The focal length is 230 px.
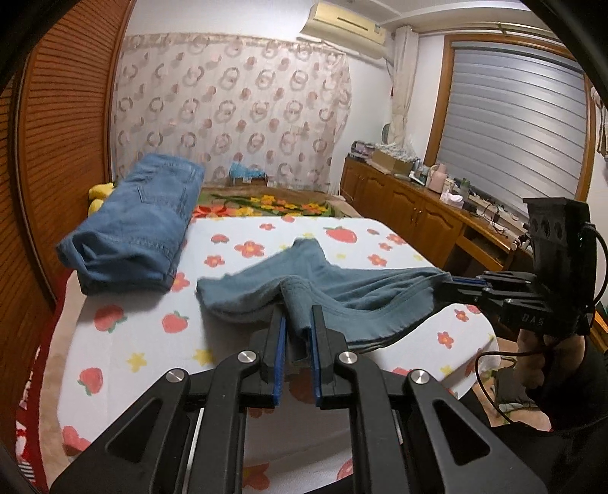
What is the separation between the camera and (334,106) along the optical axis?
6.226ft

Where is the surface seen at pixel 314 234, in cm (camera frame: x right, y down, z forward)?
(3.5, -4.5, 49.8)

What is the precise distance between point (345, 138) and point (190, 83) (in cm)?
155.0

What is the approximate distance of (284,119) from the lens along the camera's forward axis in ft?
6.093

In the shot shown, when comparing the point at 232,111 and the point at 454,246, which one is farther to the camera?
the point at 232,111

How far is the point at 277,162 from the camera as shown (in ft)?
6.718

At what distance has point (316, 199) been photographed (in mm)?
1560

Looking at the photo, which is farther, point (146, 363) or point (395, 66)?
point (395, 66)

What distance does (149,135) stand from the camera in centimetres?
152.1

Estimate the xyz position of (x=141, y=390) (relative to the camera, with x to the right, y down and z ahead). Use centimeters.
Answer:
(-15.0, 12.9, 16.3)

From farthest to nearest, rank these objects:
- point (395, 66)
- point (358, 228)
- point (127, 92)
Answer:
point (395, 66), point (127, 92), point (358, 228)

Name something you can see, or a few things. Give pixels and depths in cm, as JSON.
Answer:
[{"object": "cluttered sideboard", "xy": [418, 205], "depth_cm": 150.1}]

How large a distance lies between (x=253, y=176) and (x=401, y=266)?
1683 millimetres

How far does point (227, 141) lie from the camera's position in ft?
5.931

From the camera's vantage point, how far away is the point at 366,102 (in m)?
1.948

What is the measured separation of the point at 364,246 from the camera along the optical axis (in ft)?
1.623

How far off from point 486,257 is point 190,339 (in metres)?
1.440

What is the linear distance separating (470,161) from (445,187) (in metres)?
0.358
